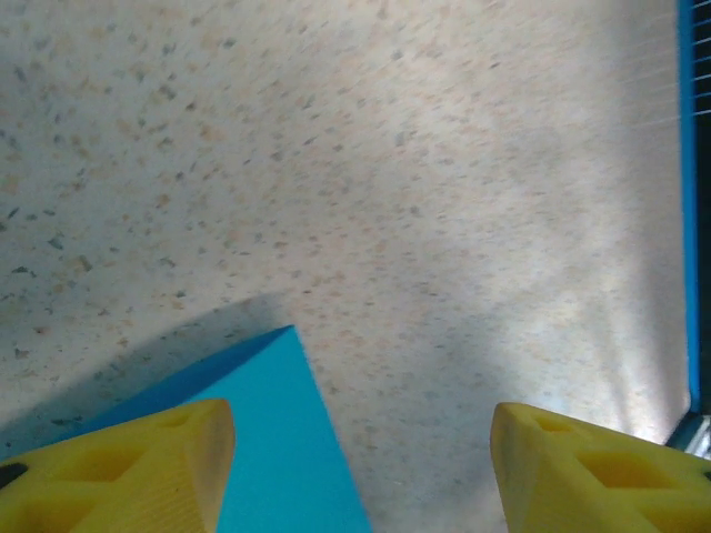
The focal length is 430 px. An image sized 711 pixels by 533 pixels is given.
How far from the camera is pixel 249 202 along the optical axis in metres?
0.149

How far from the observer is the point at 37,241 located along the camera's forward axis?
0.112 m

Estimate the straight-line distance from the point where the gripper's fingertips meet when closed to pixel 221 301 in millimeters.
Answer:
72

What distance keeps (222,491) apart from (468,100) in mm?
204

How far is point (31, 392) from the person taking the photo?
0.369 feet

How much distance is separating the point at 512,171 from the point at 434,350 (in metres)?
0.114

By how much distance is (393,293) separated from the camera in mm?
192

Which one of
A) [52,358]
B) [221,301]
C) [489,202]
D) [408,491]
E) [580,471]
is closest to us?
[580,471]

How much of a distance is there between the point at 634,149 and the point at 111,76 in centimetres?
39.0

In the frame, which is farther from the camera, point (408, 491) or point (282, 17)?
point (408, 491)

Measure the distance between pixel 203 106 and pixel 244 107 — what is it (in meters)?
0.014

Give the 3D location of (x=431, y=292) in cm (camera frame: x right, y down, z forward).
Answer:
(3.7, 1.3, 20.8)

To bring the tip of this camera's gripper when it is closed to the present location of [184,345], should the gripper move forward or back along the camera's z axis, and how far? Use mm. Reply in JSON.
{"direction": "forward", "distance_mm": 44}

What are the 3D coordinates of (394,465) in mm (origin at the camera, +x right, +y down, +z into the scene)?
(18, 92, 197)

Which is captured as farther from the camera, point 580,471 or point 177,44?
point 177,44

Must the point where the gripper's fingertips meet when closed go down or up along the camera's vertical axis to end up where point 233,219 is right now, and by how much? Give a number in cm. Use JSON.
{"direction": "up", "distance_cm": 5.0}

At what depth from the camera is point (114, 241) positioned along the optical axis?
123mm

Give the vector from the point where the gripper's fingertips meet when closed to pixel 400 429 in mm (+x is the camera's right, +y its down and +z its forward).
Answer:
(19, 41, 106)

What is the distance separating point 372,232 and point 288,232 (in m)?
0.041

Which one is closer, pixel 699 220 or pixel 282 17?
pixel 282 17

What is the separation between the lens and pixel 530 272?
26.3cm

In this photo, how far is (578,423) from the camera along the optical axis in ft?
0.257

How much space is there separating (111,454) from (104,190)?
0.078m

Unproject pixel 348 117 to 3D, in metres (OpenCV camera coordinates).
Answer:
(-0.003, -0.060, 0.173)

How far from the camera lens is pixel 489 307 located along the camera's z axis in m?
0.238

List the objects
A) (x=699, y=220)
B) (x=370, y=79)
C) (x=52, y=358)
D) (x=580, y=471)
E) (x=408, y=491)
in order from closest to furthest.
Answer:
(x=580, y=471) → (x=52, y=358) → (x=370, y=79) → (x=408, y=491) → (x=699, y=220)

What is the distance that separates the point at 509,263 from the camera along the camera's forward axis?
249 millimetres
